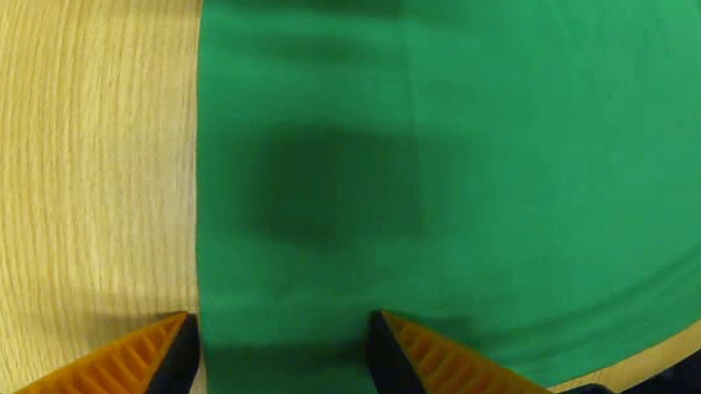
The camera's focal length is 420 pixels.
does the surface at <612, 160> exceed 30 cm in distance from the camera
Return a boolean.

false

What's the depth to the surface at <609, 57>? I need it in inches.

approx. 6.6 in

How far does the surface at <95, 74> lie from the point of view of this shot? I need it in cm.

approx. 12.5 cm

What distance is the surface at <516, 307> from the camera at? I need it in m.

approx. 0.162 m

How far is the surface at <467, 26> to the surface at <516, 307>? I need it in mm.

approx. 134 mm

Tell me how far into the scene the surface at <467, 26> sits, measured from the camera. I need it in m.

approx. 0.152 m

